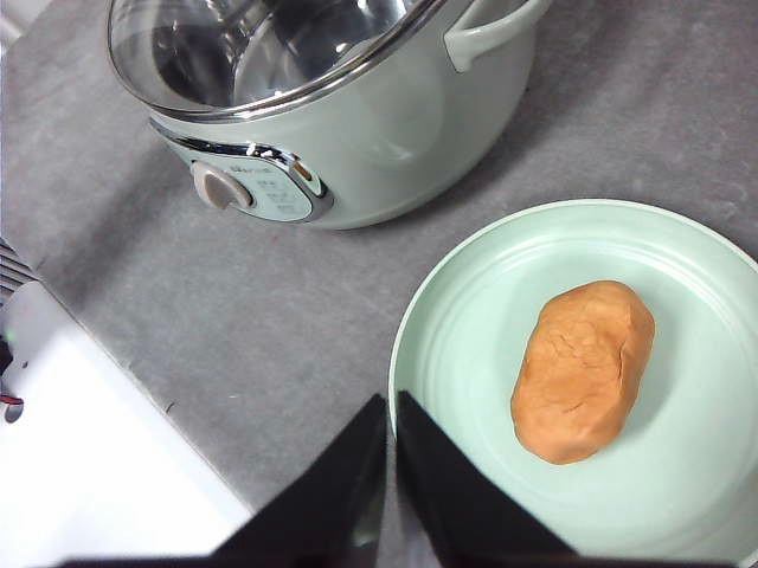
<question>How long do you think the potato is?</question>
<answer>roughly 0.088m</answer>
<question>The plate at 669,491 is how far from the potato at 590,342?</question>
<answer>roughly 0.084m</answer>
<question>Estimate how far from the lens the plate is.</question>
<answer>roughly 0.252m</answer>
